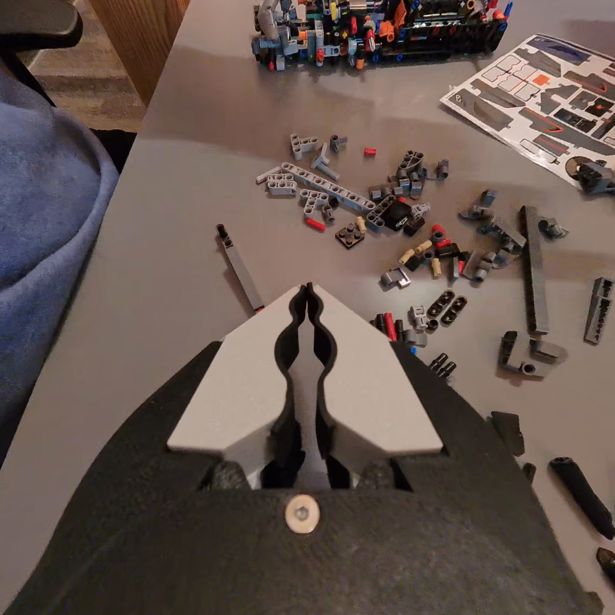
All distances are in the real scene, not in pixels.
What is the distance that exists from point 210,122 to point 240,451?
31.1 centimetres

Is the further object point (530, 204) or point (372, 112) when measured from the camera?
point (372, 112)

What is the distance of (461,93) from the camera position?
0.28 m

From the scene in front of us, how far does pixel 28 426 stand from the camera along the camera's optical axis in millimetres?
176

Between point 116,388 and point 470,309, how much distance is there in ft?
0.79

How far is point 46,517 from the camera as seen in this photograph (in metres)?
0.16

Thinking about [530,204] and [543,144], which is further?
[543,144]

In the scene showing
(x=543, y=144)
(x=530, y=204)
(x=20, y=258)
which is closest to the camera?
(x=20, y=258)

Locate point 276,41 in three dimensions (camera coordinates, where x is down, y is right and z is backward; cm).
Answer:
(-25.9, -3.2, -28.8)

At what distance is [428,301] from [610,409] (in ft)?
0.39

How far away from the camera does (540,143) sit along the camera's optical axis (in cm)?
25.2

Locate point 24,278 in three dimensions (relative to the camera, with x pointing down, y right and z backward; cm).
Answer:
(-1.8, -17.9, -18.1)

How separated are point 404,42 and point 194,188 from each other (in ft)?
0.84

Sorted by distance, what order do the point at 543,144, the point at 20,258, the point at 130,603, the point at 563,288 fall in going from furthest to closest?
the point at 543,144 → the point at 563,288 → the point at 20,258 → the point at 130,603

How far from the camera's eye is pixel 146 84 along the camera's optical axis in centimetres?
69.0

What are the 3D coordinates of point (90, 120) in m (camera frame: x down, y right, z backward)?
(-0.915, -1.064, -1.428)

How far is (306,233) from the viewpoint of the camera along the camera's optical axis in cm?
22.7

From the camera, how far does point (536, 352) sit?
0.597 ft

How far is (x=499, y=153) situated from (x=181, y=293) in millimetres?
287

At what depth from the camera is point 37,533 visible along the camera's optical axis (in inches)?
6.07

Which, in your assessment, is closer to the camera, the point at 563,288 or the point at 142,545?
the point at 142,545

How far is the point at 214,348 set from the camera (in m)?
0.09

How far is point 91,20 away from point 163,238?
257.0 cm
